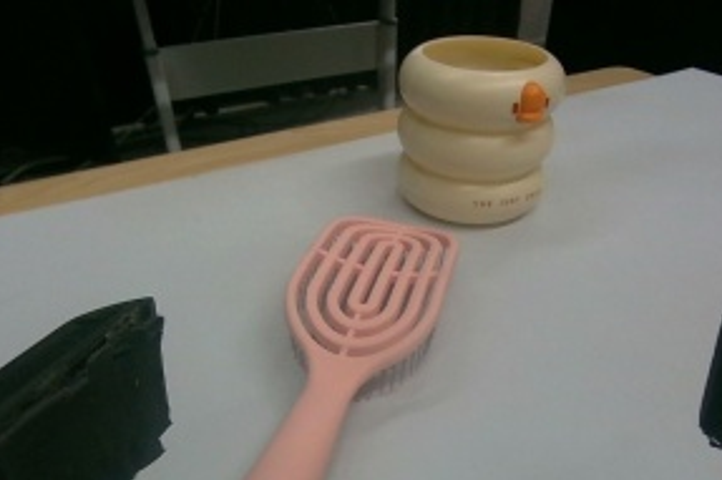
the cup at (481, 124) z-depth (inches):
12.4
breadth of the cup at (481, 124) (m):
0.096
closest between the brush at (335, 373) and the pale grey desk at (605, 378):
brush
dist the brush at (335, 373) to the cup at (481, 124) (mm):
177
